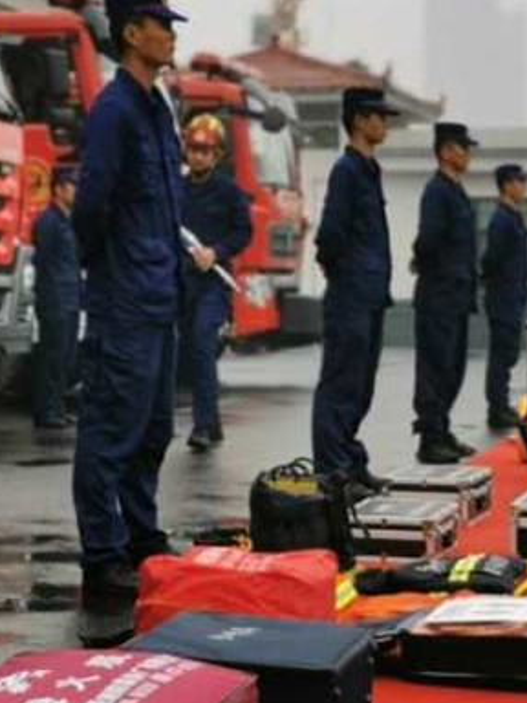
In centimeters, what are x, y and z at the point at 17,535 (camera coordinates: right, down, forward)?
(-98, 73, 792)

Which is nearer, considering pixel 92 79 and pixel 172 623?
pixel 172 623

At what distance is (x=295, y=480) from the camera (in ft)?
22.7

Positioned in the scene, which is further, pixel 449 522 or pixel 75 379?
pixel 75 379

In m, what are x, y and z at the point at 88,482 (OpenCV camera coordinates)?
(-0.57, 0.43, 6.50)

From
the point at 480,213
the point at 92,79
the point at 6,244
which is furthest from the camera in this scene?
the point at 480,213

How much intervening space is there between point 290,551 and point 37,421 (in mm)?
7094

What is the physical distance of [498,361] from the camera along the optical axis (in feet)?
47.5

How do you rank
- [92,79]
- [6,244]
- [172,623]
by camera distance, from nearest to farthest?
[172,623]
[6,244]
[92,79]

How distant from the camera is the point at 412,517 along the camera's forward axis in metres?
7.35

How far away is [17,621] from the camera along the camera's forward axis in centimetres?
599

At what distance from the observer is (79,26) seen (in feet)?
46.8

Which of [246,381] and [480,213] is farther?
[480,213]

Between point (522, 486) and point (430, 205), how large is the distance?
1994mm

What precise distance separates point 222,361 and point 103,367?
16.7 meters

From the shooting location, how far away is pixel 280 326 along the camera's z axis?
67.0ft

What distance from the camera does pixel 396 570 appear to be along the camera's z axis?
644 cm

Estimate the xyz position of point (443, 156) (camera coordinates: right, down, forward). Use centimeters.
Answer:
(108, -117, 1190)

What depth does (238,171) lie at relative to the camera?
772 inches

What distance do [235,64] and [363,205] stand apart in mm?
10907

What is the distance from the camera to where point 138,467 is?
6783 mm

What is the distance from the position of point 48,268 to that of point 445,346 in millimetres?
2836

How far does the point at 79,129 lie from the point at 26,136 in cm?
40
